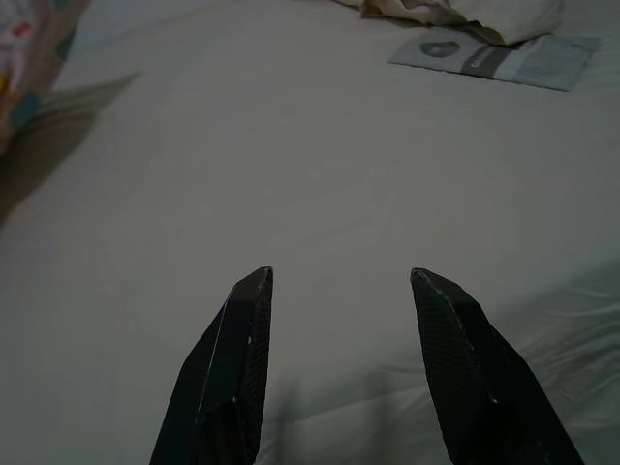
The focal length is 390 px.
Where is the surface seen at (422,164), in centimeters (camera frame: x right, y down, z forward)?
(10.6, -5.8, 36.7)

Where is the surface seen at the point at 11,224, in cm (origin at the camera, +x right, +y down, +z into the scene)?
(-29.8, -0.1, 38.8)

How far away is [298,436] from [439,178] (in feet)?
0.783

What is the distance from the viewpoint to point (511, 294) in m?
0.269

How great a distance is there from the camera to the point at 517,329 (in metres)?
0.263

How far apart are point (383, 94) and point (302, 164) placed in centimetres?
15.9

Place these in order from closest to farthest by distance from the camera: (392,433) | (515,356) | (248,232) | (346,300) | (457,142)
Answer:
(515,356)
(392,433)
(346,300)
(248,232)
(457,142)

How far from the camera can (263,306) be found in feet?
0.323

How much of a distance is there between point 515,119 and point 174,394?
431mm

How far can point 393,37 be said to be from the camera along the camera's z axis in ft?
1.941

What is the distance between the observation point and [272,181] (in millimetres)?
376

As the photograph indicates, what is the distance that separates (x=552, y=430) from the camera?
63 millimetres

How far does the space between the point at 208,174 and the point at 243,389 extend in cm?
35.2

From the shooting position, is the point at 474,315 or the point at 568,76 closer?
the point at 474,315

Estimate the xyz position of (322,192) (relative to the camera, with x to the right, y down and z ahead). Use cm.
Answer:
(1.1, -3.1, 35.6)

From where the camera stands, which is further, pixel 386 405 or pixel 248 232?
pixel 248 232

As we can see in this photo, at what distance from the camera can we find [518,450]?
2.57 inches

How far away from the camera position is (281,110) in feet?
1.567

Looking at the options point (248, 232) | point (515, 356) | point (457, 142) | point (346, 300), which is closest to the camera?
point (515, 356)

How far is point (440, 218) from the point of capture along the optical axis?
0.315 m

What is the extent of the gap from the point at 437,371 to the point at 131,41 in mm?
922

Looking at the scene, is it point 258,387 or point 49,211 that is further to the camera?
point 49,211

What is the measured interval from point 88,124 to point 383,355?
0.498 meters
